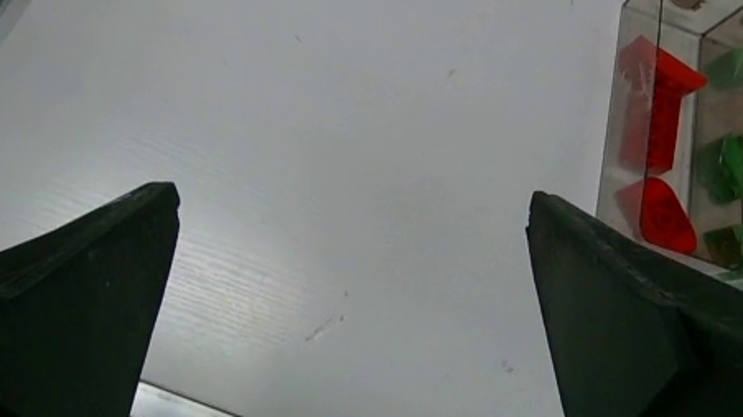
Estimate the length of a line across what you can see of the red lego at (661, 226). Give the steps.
Real size: about 5.6 cm
Endpoints: (638, 182), (675, 252)
Size in pixels = sqrt((675 - 638)^2 + (252 - 182)^2) = 79 px
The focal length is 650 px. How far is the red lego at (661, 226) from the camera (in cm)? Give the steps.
Distance = focal length * real size / size in pixels = 650 * 5.6 / 79 = 46.1 cm
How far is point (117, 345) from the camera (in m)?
0.117
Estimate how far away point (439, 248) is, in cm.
44.1
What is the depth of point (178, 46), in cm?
44.6
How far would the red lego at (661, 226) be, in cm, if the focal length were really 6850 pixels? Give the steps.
Distance = focal length * real size / size in pixels = 6850 * 5.6 / 79 = 485.6 cm
